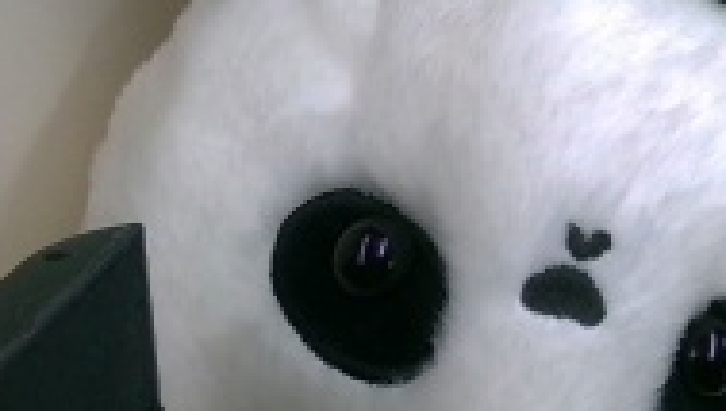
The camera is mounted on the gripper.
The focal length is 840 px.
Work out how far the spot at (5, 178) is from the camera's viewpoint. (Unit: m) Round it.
about 0.17 m

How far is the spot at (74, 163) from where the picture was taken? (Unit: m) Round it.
about 0.18 m

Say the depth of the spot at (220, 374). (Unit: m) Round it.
about 0.11 m

